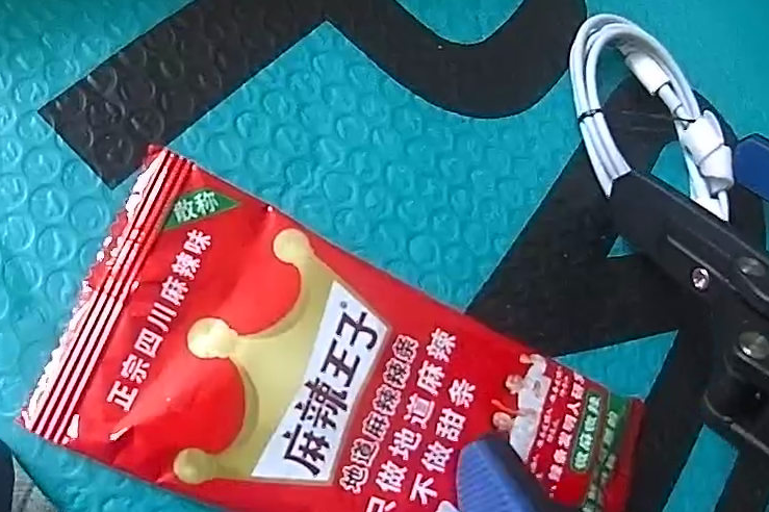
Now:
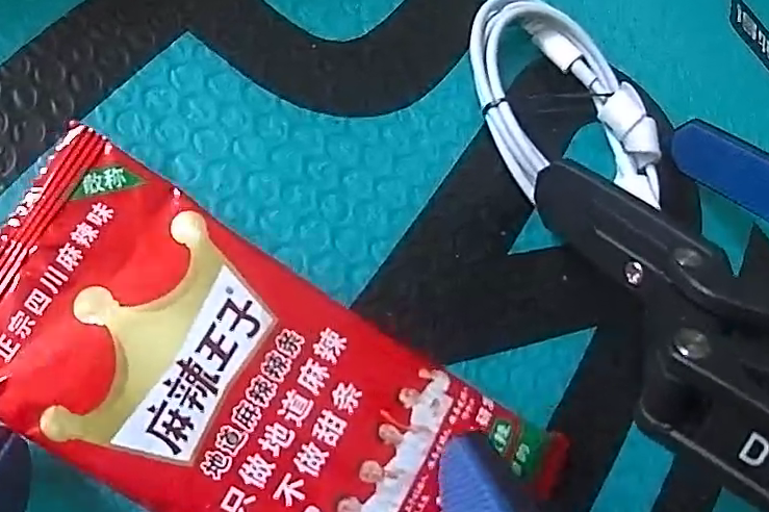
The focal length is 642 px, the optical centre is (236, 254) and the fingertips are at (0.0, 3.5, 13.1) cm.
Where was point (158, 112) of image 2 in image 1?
[303, 96]
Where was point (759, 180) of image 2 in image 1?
out of view
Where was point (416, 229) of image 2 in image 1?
[531, 229]
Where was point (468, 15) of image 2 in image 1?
[571, 30]
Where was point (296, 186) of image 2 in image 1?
[429, 179]
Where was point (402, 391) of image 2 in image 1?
[507, 379]
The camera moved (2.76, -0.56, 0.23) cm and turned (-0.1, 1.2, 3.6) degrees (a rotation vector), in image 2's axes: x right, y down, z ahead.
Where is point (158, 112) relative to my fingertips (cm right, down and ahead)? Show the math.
Match in image 1: (303, 96)
Lens distortion: small
Without the rotation = (303, 96) rotated by (0.1, -1.2, -3.6) degrees = (279, 92)
Disparity in x = 279 - 158 = 121 px
Pixels from centre = 279 - 236 = 43 px
Depth = (focal length * move right - pixels from centre * move ahead) / disparity = (642 * 2.76 - 43 * 0.23) / 121 = (1771.92 - 9.89) / 121 = 1762.03 / 121 = 14.6 cm
Right of the camera = (x - centre x) * depth / focal length = (158 - 236) * 14.6 / 642 = -1.8 cm
Down from the camera = (y - centre y) * depth / focal length = (112 - 254) * 14.6 / 642 = -3.2 cm
Offset = (right, down, depth) - fingertips = (-1.8, -3.2, 14.6) - (0.0, 3.5, 13.1) = (-1.8, -6.7, 1.5) cm
If I closed now, would that point be between the fingertips? no
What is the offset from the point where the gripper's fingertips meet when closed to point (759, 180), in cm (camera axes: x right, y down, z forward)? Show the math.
Match in image 1: out of view, so can't triangulate
Depth by eye: about 14.2 cm
Right of the camera: about 15.5 cm
Down from the camera: about -2.2 cm
Offset = (right, down, depth) - fingertips = (15.5, -2.2, 14.2) - (0.0, 3.5, 13.1) = (15.5, -5.7, 1.1) cm
If I closed now, would that point be between the fingertips? no
